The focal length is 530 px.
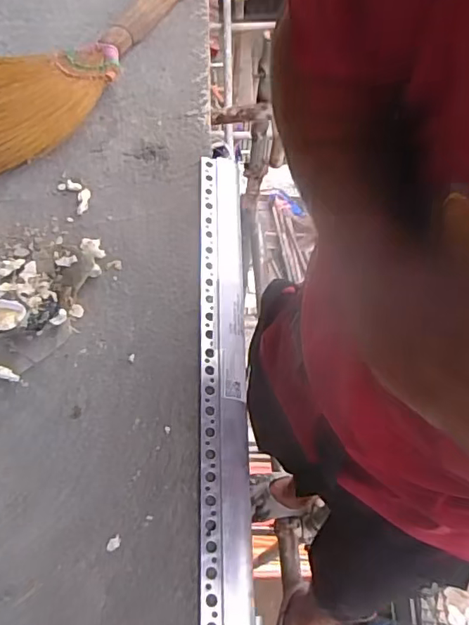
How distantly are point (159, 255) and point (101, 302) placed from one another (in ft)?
0.27

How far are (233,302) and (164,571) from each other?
0.26 metres

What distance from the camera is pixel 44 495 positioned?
0.45 m

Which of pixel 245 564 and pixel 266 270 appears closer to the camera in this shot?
pixel 245 564

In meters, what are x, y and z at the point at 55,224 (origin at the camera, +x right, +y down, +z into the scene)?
(-0.198, -0.097, 0.578)

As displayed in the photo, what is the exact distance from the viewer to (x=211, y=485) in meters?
0.45

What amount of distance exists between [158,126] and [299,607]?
39.01 inches

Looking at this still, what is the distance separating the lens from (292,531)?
4.082 feet

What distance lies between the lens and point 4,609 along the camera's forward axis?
400 millimetres

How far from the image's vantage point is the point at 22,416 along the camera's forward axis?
476 mm

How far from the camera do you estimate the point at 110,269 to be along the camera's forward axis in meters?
0.55

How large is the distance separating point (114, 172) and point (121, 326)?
20.1cm

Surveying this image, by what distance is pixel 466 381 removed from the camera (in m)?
0.20

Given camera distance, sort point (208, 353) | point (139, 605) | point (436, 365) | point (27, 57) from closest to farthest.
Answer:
1. point (436, 365)
2. point (139, 605)
3. point (208, 353)
4. point (27, 57)

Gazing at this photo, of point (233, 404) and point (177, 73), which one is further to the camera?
point (177, 73)

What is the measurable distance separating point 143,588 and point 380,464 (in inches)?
8.44

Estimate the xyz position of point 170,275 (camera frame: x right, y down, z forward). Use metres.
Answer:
(-0.068, -0.038, 0.555)

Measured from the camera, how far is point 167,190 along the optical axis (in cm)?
60.9

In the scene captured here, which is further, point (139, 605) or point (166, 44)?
point (166, 44)

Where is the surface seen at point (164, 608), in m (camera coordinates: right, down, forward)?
(-0.056, 0.236, 0.410)

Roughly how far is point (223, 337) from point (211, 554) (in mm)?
199

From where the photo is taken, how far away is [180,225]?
0.58m

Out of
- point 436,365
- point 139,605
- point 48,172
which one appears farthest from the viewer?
point 48,172
